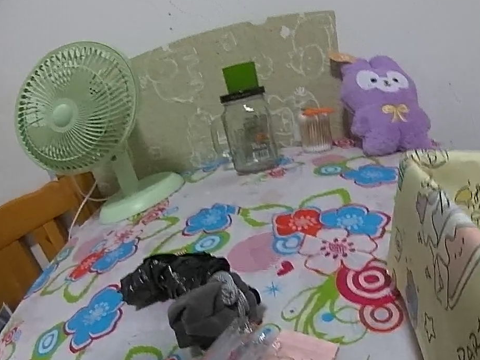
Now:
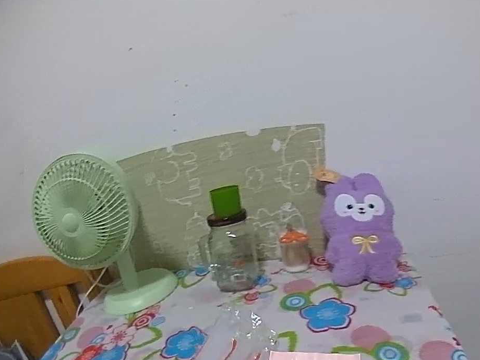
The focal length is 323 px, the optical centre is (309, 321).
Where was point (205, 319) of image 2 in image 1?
[230, 196]
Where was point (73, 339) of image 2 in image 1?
[68, 257]
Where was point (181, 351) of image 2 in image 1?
[208, 225]
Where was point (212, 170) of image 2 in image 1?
[216, 62]
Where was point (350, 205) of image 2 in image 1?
[373, 78]
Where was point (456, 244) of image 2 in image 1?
[474, 129]
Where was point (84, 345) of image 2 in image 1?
[82, 257]
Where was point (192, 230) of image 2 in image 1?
[195, 127]
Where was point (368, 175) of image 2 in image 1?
[385, 57]
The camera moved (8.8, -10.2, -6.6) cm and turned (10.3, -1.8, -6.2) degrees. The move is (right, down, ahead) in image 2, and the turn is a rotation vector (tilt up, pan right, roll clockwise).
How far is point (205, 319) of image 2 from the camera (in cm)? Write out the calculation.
In image 1: (230, 196)
Lens distortion: too large to triangulate
Estimated depth ≈ 50.8 cm
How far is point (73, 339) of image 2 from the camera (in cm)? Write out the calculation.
In image 1: (68, 257)
Lens distortion: too large to triangulate
Estimated depth ≈ 49.1 cm
